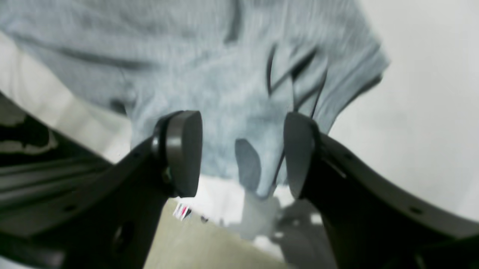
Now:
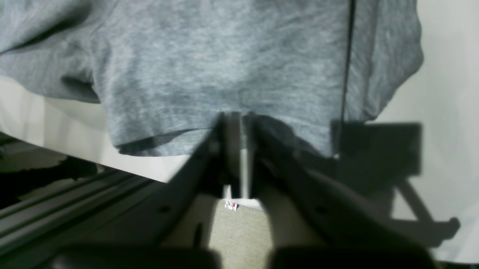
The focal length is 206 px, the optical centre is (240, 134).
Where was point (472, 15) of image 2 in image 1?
[352, 146]
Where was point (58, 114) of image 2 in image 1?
[80, 109]
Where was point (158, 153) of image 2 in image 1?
hidden
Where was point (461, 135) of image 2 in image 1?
hidden
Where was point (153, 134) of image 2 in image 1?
hidden
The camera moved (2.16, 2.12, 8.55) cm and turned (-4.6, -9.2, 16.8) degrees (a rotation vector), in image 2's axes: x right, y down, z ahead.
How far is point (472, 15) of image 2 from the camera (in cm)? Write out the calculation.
In image 1: (352, 146)
Lens distortion: too large to triangulate
Estimated depth ~ 10.7 cm
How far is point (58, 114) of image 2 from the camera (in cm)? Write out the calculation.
In image 1: (80, 109)
Lens distortion: small
With the camera's turn undone = (80, 109) rotated by (4.6, 9.2, -16.8) degrees = (124, 134)
Shift in x = 124 - 58 = 66 px
Pixels from centre = 124 - 240 = -116 px
Depth = (focal length * move right - pixels from centre * move ahead) / shift = (206 * 2.16 - (-116) * 8.55) / 66 = (444.96 - (-991.8)) / 66 = 1436.76 / 66 = 21.8 cm
